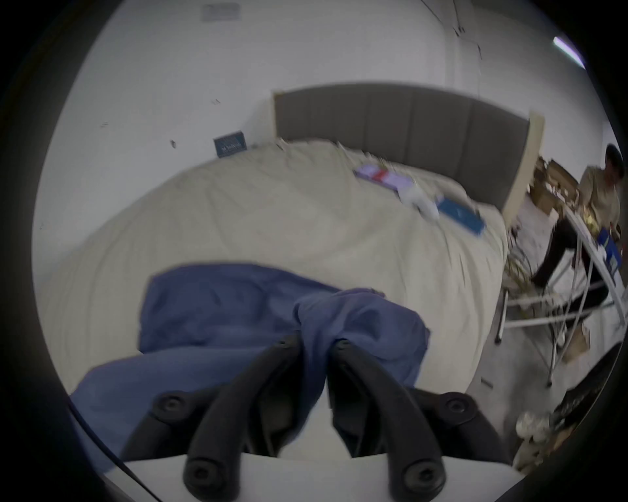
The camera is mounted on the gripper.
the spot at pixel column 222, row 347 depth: 0.178 m.
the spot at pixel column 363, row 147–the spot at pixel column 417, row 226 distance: 0.395 m.
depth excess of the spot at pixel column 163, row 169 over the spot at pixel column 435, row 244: 0.392 m.
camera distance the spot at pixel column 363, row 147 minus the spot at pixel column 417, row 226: 0.239 m.
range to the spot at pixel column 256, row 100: 0.801 m.
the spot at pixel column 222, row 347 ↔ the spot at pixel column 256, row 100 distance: 1.188 m.
